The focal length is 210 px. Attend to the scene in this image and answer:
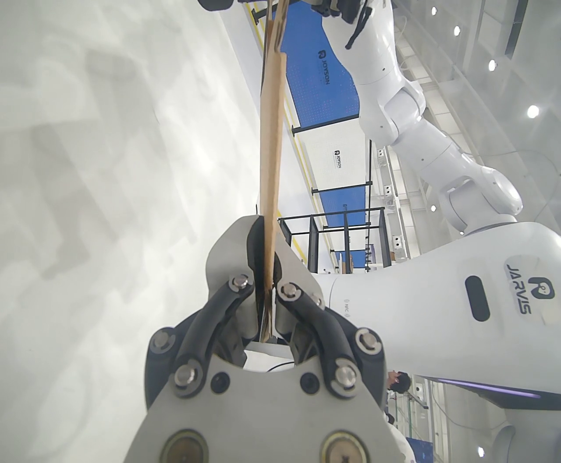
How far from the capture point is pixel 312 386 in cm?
5.8

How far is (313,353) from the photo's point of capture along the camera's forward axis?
7.3 cm

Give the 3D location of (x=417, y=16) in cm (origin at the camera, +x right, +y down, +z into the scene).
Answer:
(342.6, -503.1, 426.0)

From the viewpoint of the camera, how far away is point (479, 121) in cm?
359.0

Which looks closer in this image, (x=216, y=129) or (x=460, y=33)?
(x=216, y=129)

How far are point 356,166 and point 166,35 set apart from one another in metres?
3.771

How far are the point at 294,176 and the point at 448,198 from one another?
113.40 inches

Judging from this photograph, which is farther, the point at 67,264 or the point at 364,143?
the point at 364,143

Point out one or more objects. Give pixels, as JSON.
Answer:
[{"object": "carton", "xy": [271, 144]}]

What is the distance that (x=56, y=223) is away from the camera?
156mm

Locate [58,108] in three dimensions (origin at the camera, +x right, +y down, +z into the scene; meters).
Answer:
(-0.173, -0.105, 0.157)

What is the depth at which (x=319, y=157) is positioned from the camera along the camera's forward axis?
359.1 centimetres

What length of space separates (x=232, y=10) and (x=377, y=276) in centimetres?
263.1

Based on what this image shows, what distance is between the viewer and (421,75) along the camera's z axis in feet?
14.914

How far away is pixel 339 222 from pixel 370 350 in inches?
147.77

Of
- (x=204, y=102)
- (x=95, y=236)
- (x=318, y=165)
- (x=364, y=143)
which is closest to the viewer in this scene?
(x=95, y=236)

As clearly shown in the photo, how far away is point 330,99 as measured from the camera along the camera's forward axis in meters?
2.832

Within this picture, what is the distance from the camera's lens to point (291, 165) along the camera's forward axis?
3136 mm
